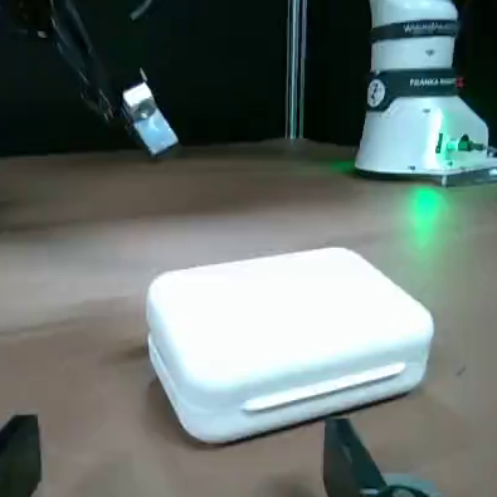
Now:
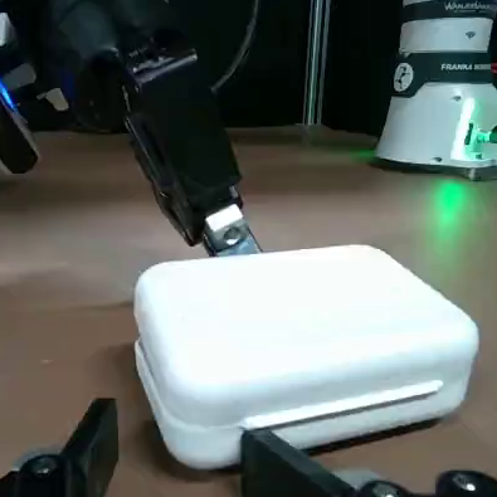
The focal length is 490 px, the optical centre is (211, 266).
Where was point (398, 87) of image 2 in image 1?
[371, 102]
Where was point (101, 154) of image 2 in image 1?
[94, 176]
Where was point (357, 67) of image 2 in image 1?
[335, 83]
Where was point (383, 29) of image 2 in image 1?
[355, 50]
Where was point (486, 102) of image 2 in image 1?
[453, 113]
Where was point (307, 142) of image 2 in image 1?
[292, 156]
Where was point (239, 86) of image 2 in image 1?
[223, 105]
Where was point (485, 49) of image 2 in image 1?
[449, 65]
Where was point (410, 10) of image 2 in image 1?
[379, 32]
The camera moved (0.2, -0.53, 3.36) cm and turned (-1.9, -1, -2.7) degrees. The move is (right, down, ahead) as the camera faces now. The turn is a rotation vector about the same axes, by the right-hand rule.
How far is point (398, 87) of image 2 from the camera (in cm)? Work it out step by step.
Same point in image 1: (371, 102)
Lens distortion: small
Without the rotation = (371, 102) rotated by (1.9, 1, 2.7) degrees = (391, 91)
Shift in x = 391 - 398 = -7 px, too small to triangulate
Depth: about 65.4 cm
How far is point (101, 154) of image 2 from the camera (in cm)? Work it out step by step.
Same point in image 1: (94, 176)
Lens distortion: small
Without the rotation = (94, 176) rotated by (1.9, 1, 2.7) degrees = (107, 154)
Shift in x = 107 - 101 = 6 px, too small to triangulate
Depth: about 79.9 cm
